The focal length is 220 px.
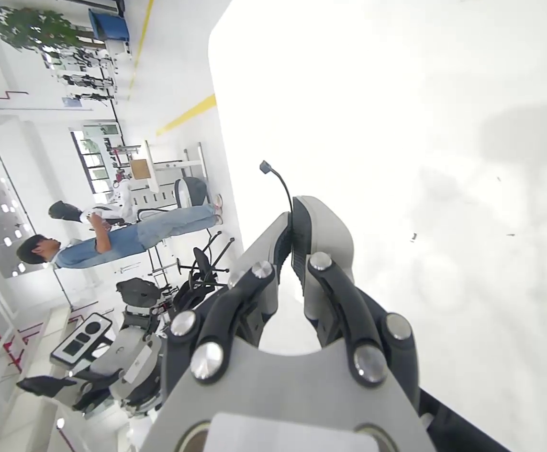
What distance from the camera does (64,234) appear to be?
5.293 meters

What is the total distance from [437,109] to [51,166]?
23.707 feet

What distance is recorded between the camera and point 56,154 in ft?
16.945

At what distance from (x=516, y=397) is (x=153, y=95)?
4.828 meters

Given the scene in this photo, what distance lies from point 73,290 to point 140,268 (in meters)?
1.543

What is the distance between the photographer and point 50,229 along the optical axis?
521.8cm

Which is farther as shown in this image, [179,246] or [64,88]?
[64,88]

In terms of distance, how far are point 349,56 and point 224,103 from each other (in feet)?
1.180

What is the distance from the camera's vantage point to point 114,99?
542.4 cm

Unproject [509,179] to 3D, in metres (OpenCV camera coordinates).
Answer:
(0.184, -0.037, 0.149)

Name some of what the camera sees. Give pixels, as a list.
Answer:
- zip tie [286, 185]

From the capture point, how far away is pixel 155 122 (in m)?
4.082

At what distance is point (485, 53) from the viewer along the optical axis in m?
0.137

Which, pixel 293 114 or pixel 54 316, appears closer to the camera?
pixel 293 114

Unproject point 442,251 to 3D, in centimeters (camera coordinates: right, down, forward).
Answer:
(17.3, 2.6, 20.5)

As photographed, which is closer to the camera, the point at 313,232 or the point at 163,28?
the point at 313,232

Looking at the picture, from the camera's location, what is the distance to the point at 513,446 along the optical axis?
207 millimetres

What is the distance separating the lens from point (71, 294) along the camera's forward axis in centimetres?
574.5
